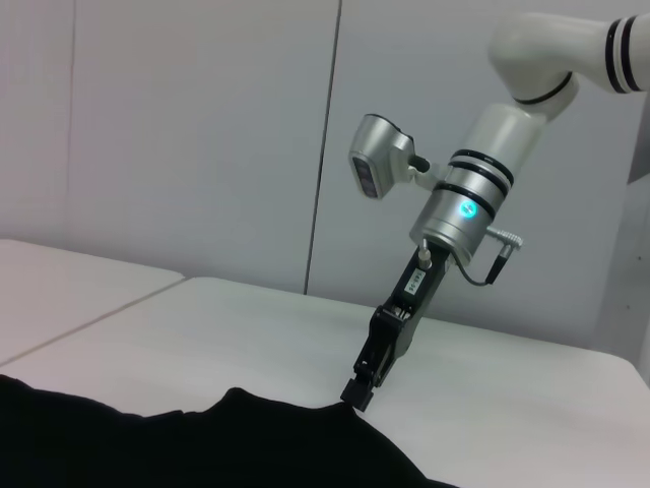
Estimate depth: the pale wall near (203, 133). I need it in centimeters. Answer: 90.1 cm
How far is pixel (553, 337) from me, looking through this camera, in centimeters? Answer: 83.2 cm
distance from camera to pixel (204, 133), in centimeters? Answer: 90.0 cm
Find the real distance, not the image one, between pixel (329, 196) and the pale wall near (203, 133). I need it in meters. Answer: 0.207 m
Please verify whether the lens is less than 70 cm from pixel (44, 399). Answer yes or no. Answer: yes
